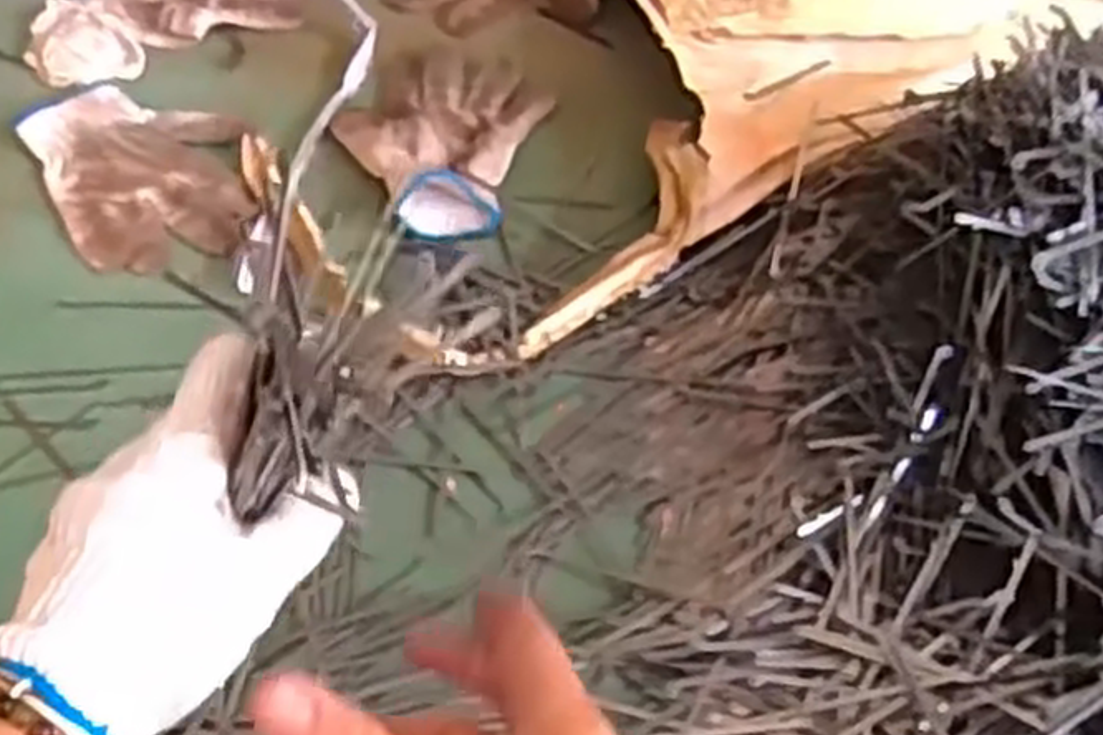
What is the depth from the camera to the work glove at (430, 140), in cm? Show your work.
Opposite edges: (372, 103), (497, 227)
True size parallel to the image plane ≈ 11.7 cm
Size in pixels = √((497 − 372)² + (227 − 103)²) = 176 px
Focal length ≈ 1280 px
Depth = focal length × true size / size in pixels = 1280 × 11.7 / 176 = 85.1 cm
